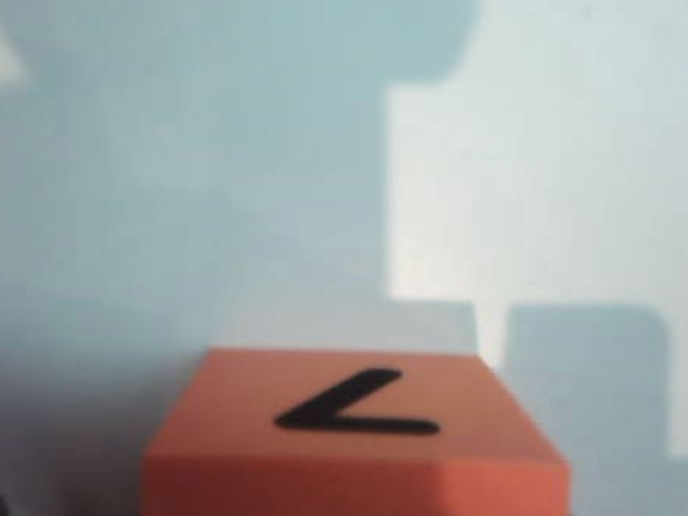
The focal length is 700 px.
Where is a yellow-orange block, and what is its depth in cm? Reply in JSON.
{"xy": [316, 477], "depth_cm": 8.2}
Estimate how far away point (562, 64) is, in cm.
13.0
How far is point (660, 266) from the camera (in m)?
0.133
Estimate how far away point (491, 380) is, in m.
0.116
